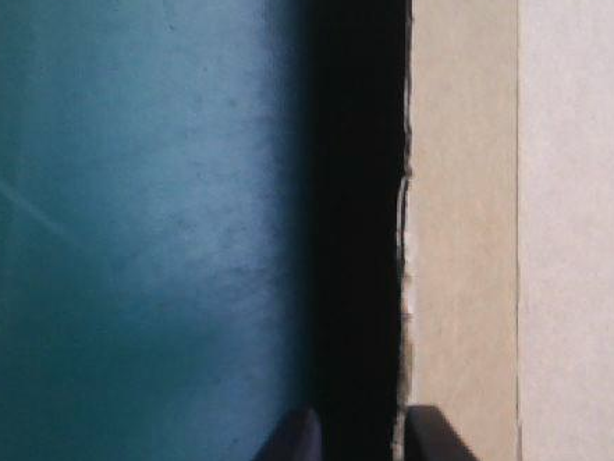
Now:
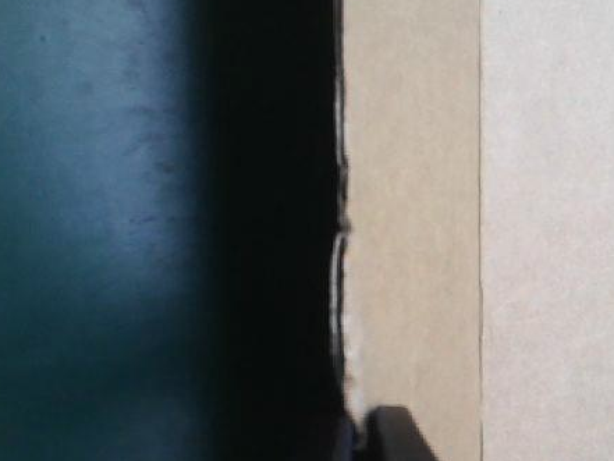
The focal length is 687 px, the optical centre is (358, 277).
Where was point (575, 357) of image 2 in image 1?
[600, 329]
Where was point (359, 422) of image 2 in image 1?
on the gripper
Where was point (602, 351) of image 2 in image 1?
out of view
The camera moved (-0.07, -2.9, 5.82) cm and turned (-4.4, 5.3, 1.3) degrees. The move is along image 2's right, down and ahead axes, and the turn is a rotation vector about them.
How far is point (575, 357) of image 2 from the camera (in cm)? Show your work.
In image 1: (600, 329)
Lens distortion: small
Without the rotation = (600, 329) rotated by (4.4, -5.3, -1.3) degrees = (531, 271)
Disparity in y = 271 − 357 = -86 px
Pixels from centre = 271 − 277 = -6 px
Depth = (focal length × move down − pixels from centre × move ahead) / disparity = (687 × (-2.9) − (-6) × 5.82) / (-86) = (-1992.3 − (-34.92)) / (-86) = -1957.38 / (-86) = 22.8 cm
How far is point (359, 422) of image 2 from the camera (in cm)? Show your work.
In image 1: it moves with the camera, so can't triangulate
Depth by eye ≈ 11.6 cm
